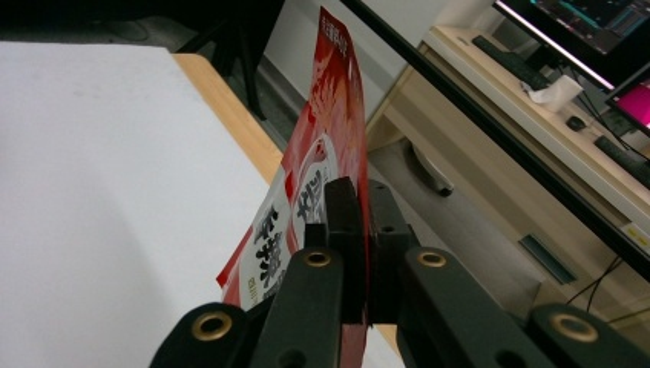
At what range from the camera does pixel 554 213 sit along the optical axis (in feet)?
3.839

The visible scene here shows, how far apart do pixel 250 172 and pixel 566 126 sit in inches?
46.49

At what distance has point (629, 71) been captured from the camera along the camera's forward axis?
124.1 centimetres

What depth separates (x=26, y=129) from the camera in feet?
1.342

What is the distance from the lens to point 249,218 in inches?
18.56

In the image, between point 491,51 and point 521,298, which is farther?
point 521,298

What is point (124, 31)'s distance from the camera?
1.609m

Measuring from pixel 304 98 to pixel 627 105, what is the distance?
1371 millimetres

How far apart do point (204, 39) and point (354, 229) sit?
166.0 cm

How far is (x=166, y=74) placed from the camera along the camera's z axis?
1.939 feet

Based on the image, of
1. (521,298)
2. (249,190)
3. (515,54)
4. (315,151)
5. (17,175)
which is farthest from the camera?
(521,298)

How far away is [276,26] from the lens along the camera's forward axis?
1.749 metres

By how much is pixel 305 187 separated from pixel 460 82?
1.237 m

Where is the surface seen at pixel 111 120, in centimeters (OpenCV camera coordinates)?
(-30.5, -9.1, 47.4)

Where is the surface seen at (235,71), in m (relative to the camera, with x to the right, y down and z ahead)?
(-0.466, -0.588, 1.739)

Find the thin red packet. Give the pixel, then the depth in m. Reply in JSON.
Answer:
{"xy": [325, 154], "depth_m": 0.141}

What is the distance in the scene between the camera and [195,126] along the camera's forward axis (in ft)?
1.776

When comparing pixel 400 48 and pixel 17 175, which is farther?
pixel 400 48
